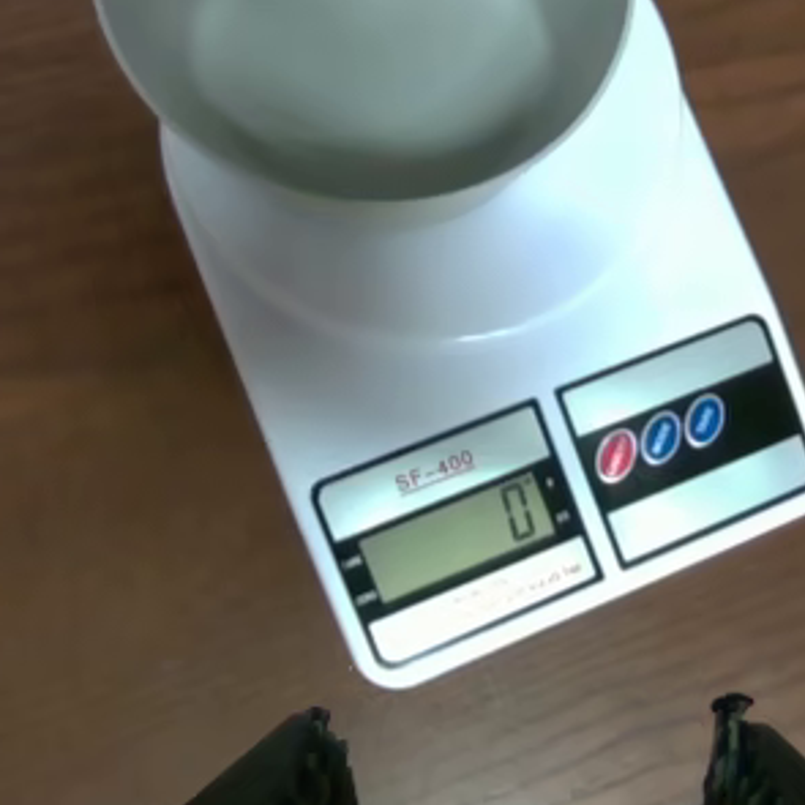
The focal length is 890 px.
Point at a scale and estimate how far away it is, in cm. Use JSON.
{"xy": [511, 350], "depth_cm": 25.1}
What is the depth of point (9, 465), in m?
0.250
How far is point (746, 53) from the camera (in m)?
0.299
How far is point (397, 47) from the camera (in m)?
0.240
